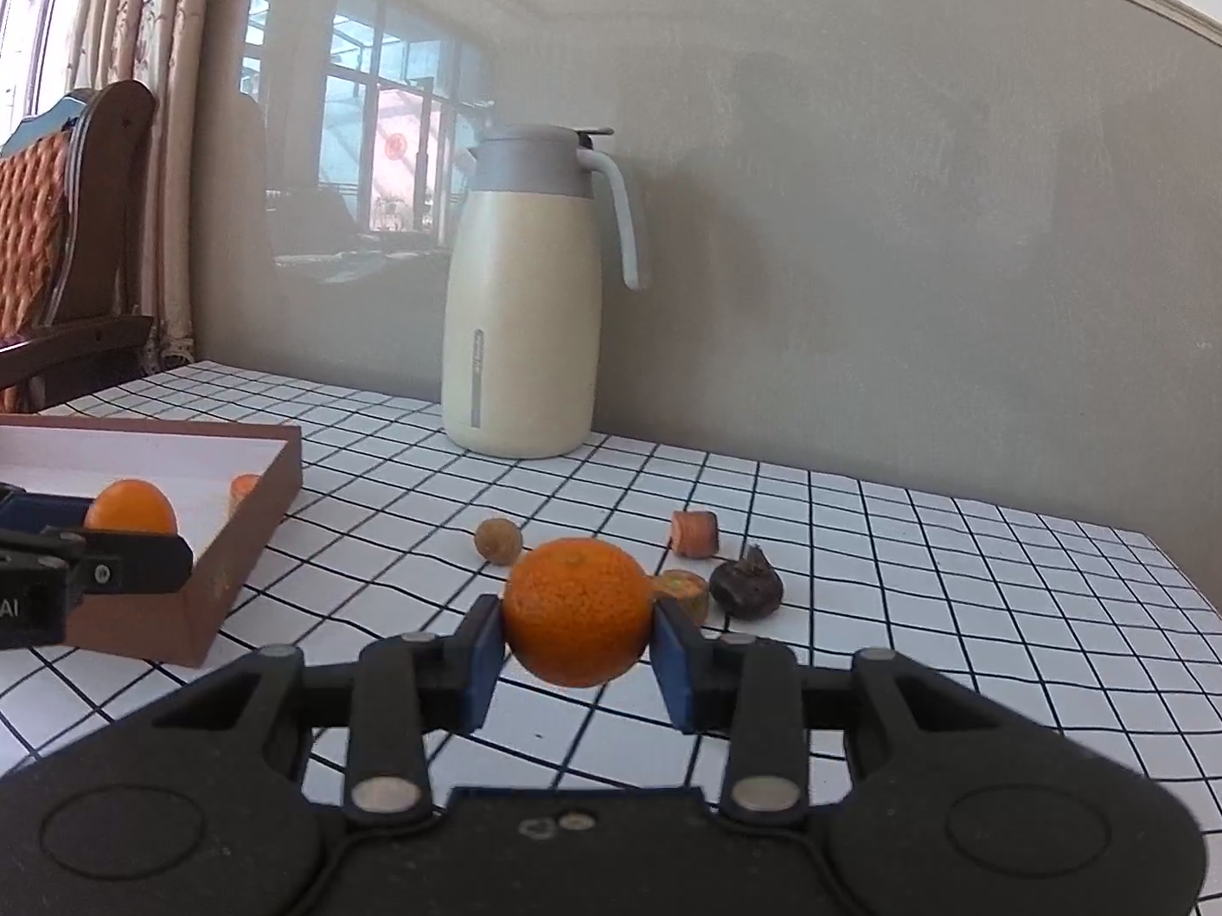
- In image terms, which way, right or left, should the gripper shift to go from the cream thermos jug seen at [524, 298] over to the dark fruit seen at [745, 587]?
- Right
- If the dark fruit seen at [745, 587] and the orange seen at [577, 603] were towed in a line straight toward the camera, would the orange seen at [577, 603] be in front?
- Yes
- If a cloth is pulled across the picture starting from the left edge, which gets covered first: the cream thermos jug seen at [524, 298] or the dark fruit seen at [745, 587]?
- The cream thermos jug
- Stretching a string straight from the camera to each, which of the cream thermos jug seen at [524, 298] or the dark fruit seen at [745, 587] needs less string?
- The dark fruit
